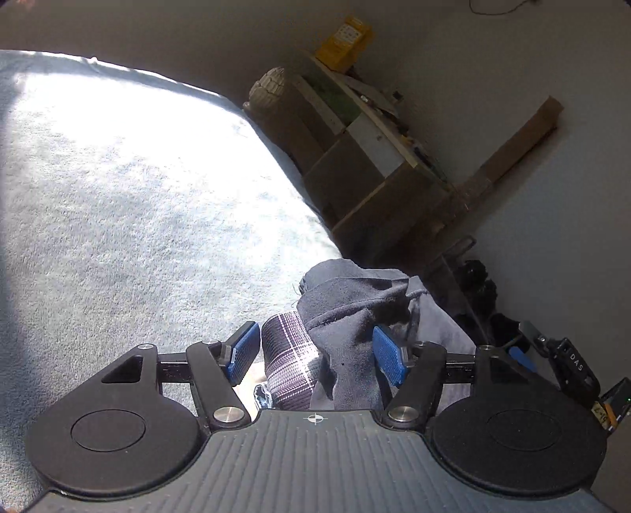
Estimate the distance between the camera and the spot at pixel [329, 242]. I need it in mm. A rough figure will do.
It's about 557 millimeters away.
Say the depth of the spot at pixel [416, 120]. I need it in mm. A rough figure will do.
About 1293 millimeters.
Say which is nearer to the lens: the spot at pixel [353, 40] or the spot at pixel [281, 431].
The spot at pixel [281, 431].
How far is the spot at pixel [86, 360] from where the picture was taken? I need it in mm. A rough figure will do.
Its depth is about 176 millimeters.
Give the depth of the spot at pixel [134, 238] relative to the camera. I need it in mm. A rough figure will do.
Looks like 277 millimeters.
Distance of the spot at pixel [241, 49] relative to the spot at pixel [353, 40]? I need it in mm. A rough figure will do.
About 489 millimeters, straight-line.
